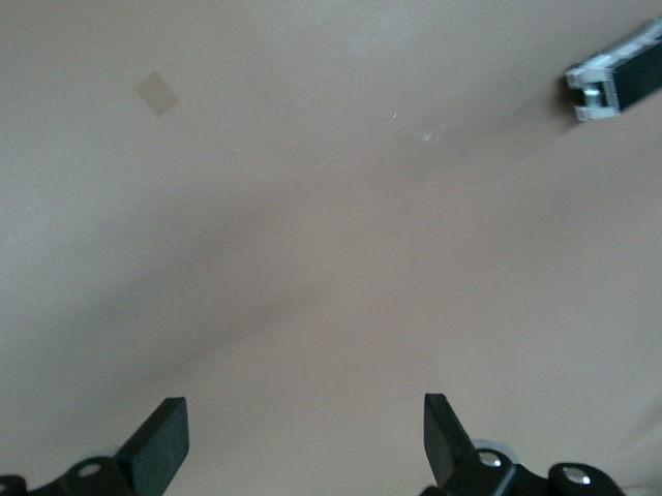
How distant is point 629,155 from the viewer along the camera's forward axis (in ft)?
1.396

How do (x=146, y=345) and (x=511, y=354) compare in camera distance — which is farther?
(x=511, y=354)

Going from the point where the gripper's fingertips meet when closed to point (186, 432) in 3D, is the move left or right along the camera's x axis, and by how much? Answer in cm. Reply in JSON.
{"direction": "left", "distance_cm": 4.6}

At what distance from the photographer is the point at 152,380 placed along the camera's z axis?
42.5 cm

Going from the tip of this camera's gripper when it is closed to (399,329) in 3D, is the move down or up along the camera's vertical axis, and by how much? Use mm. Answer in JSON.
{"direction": "down", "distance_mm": 24}

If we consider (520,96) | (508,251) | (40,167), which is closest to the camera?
(40,167)

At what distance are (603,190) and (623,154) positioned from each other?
41 millimetres

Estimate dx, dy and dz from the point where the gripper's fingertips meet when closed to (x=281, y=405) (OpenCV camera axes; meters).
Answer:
(-0.050, 0.115, 0.299)

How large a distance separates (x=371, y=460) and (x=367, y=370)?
14.1cm

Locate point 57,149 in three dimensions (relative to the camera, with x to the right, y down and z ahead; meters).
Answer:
(-0.235, -0.088, 0.337)

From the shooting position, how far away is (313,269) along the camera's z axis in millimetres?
412

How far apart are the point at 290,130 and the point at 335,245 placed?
120 millimetres

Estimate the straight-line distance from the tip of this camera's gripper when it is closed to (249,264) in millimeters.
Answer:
251

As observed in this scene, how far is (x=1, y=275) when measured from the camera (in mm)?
364

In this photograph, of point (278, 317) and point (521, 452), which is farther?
point (521, 452)

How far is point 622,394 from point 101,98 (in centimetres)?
70.7

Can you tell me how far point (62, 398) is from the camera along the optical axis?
41.5cm

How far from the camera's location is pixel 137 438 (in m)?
0.120

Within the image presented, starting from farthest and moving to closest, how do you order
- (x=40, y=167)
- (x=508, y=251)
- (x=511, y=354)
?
(x=511, y=354) > (x=508, y=251) > (x=40, y=167)

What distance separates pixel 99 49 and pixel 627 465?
84.4cm

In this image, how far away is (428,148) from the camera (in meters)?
0.389

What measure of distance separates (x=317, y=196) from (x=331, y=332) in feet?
0.497

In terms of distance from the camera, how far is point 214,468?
478 millimetres

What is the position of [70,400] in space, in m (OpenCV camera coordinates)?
(-0.277, 0.156, 0.417)

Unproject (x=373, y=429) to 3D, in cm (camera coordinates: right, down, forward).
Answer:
(4.9, 22.0, 49.7)

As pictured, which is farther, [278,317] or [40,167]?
[278,317]

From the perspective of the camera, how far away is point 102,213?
0.361 meters
